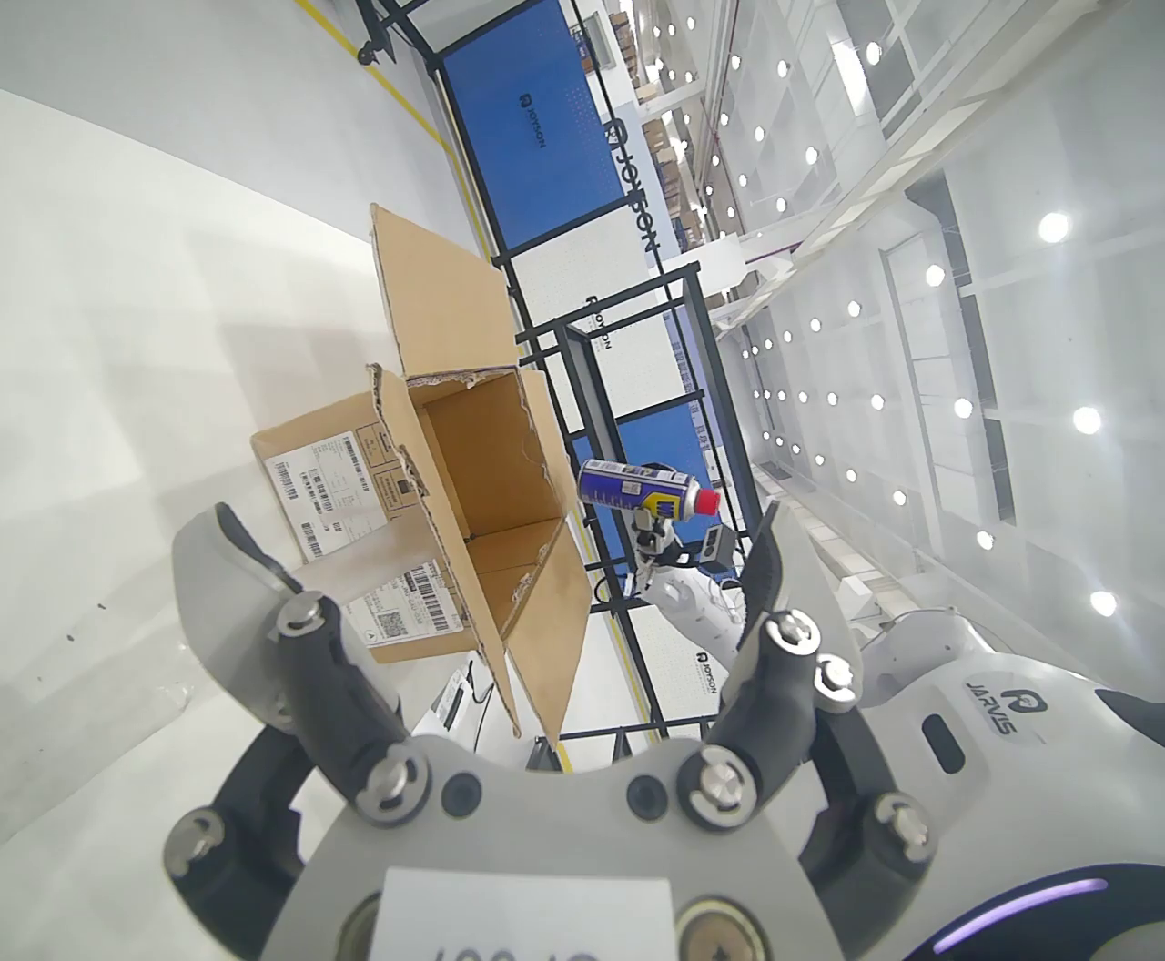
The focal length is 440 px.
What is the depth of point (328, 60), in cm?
180.6
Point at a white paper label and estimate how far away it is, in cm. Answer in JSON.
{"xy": [434, 915], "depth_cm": 4.8}
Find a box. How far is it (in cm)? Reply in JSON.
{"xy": [455, 441], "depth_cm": 65.7}
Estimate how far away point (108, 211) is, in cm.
29.0
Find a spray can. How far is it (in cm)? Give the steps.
Pixel: (673, 495)
Endpoints: (579, 477), (718, 504)
Apparent span = √((718 − 579)² + (504 − 477)²) = 142 px
True span ≈ 18.5 cm
Depth = focal length × true span ÷ apparent span = 440 × 18.5 ÷ 142 = 57.3 cm
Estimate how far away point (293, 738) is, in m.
0.082
